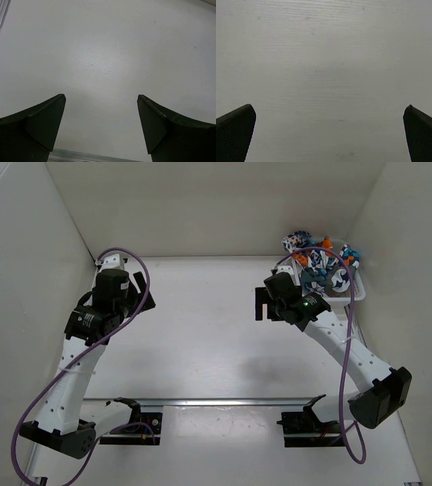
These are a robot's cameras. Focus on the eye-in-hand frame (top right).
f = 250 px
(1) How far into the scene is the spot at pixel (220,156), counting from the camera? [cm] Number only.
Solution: 11.1
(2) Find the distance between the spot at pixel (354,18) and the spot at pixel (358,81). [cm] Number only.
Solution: 8.5
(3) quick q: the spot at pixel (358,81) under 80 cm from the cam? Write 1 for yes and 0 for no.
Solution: 1
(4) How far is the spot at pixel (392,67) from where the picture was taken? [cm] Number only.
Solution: 35.0
